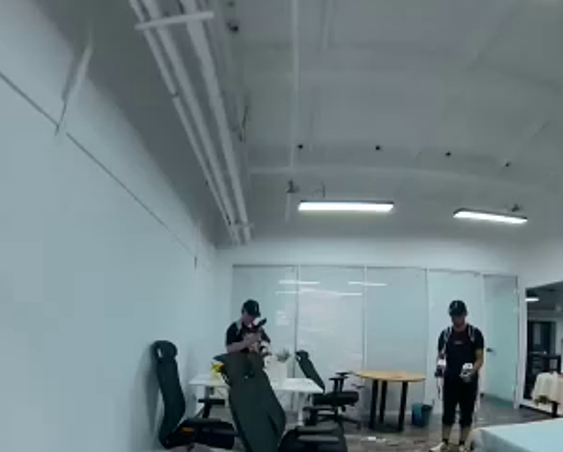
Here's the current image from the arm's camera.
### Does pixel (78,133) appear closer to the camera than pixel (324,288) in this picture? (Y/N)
Y.

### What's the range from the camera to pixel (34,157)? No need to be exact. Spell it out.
Eighty-nine centimetres.

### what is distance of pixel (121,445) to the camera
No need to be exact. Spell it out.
One hundred twenty centimetres.

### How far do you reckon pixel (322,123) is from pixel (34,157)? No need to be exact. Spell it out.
Three hundred nineteen centimetres.

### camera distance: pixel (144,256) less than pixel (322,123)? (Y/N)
Y.

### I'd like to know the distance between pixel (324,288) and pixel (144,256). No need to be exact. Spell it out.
Three hundred fourteen centimetres.

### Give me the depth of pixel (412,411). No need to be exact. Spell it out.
Three hundred forty-two centimetres.

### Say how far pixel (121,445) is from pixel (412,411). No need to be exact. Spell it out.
Three hundred seventy-eight centimetres.

